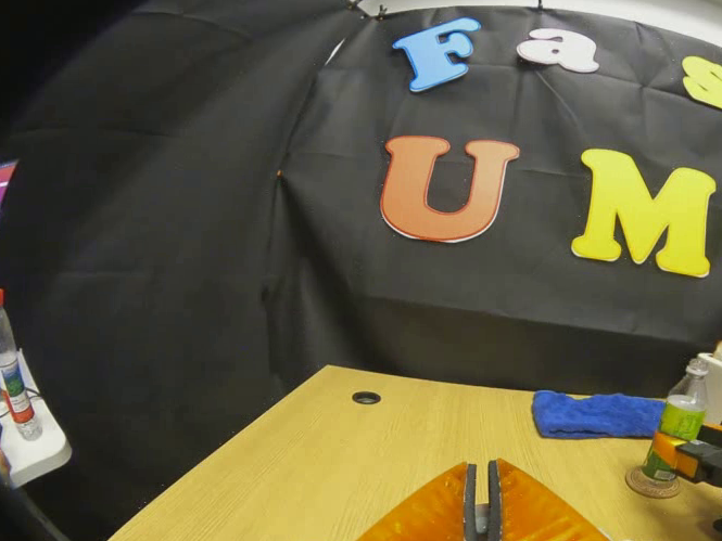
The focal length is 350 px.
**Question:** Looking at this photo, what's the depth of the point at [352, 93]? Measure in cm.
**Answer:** 88.0 centimetres

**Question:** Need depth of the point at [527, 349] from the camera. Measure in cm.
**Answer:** 63.0 centimetres

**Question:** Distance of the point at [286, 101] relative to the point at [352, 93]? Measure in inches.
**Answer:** 7.3 inches

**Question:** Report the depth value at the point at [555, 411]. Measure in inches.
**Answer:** 18.6 inches

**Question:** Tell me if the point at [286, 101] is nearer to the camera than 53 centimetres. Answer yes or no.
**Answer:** No

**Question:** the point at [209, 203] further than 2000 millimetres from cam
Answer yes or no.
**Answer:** No

